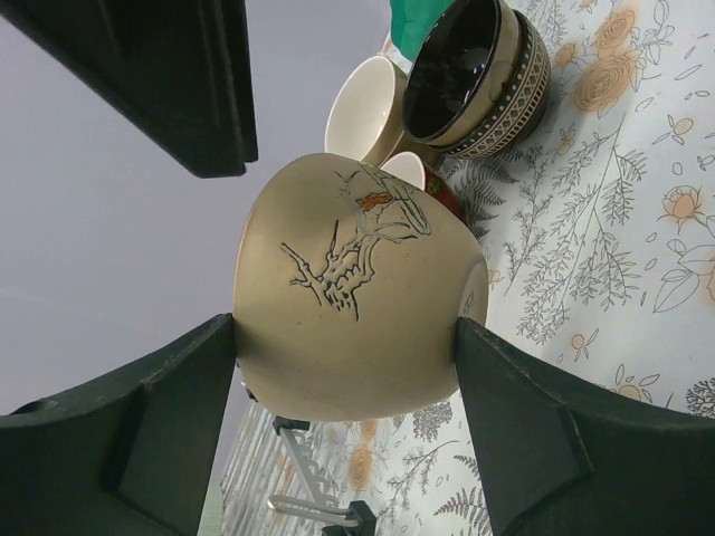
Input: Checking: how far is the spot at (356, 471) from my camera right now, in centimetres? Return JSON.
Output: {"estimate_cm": 40.4}
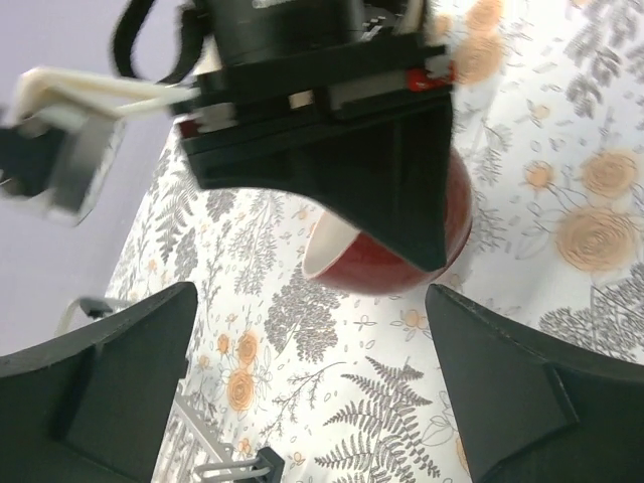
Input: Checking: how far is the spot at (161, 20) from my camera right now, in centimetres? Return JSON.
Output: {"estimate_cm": 60.7}
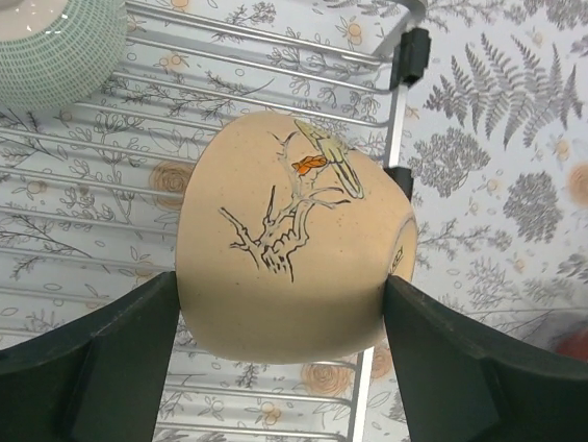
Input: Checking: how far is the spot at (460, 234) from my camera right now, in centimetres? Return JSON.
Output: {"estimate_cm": 34.1}
